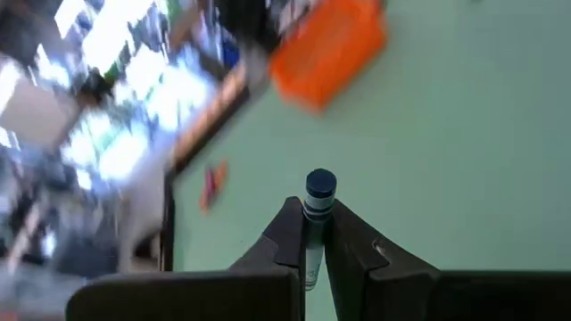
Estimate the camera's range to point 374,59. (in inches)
15.5
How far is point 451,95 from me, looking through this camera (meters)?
0.277
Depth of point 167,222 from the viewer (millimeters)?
616
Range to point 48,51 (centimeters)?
253.5
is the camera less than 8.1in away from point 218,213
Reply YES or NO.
NO.
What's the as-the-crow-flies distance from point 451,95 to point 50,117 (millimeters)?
3374
